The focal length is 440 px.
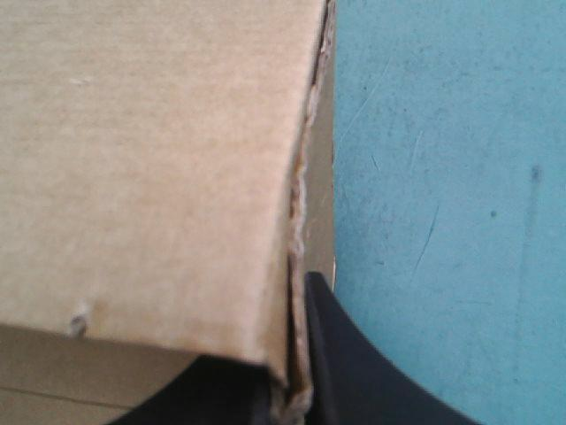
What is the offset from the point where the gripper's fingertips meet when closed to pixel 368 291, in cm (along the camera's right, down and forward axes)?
(4.9, 2.7, 13.6)

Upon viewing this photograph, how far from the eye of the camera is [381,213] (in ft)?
0.885

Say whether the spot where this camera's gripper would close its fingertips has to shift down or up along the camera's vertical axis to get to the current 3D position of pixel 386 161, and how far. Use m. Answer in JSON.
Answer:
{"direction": "up", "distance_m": 0.052}

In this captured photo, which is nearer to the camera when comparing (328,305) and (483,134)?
(328,305)

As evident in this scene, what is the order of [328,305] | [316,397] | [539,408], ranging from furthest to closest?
[539,408]
[328,305]
[316,397]

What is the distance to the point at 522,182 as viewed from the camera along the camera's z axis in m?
0.263

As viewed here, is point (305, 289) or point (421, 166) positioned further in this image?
point (421, 166)

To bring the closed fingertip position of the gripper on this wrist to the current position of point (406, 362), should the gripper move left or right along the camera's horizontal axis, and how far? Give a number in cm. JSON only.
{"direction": "right", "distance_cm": 6.8}

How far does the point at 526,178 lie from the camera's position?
0.264 metres

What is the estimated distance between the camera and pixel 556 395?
9.14 inches

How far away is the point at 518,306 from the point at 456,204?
65 millimetres

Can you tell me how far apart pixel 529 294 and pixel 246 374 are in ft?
0.746

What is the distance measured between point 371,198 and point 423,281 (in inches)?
2.25

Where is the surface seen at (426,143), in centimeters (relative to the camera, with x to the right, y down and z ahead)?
(9.1, -3.1, 27.8)

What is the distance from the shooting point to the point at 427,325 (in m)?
0.249

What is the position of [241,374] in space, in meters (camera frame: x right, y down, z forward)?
(-0.007, 0.030, 0.073)

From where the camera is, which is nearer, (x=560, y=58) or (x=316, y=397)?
(x=316, y=397)

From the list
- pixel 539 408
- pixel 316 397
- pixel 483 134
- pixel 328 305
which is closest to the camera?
pixel 316 397

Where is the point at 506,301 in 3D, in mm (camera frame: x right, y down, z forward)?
(126, 61, 247)

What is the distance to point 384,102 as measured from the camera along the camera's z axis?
289 mm

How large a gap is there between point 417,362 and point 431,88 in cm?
16.9

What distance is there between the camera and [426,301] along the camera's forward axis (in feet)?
0.829

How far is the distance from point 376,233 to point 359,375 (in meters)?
0.199

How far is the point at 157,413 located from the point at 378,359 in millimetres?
39

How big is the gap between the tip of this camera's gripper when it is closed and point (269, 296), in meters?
0.050

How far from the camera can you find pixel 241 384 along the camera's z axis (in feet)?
0.230

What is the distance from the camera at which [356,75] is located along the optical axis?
0.297 metres
